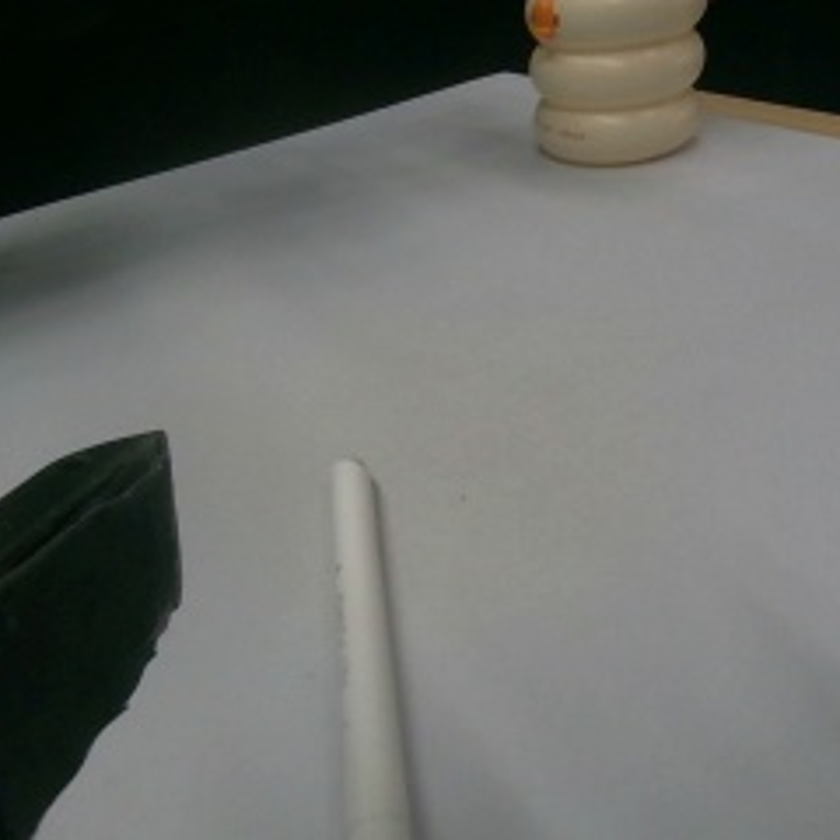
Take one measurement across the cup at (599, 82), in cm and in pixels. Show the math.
True size ≈ 9.3 cm
Edge pixels: (533, 82), (694, 82)
Size in the image = 694 − 533 = 161 px
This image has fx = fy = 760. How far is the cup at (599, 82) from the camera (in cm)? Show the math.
Distance = focal length × true size / size in the image = 760 × 9.3 / 161 = 43.9 cm
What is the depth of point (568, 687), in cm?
18.0
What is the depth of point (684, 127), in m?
0.455
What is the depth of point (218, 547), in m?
0.232
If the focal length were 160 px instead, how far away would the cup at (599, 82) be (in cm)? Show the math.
Distance = focal length × true size / size in the image = 160 × 9.3 / 161 = 9.2 cm
